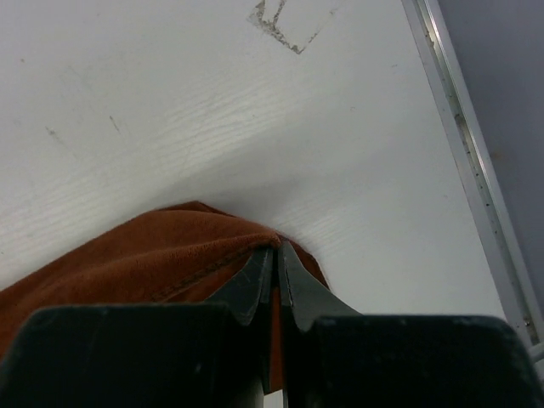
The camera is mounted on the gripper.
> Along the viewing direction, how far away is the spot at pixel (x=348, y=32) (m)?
About 0.241 meters
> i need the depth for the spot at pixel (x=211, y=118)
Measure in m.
About 0.240 meters
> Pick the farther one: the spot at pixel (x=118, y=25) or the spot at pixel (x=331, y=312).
The spot at pixel (x=118, y=25)
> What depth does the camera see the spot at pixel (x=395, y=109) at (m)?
About 0.254 meters
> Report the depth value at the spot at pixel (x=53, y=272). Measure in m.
About 0.226 meters
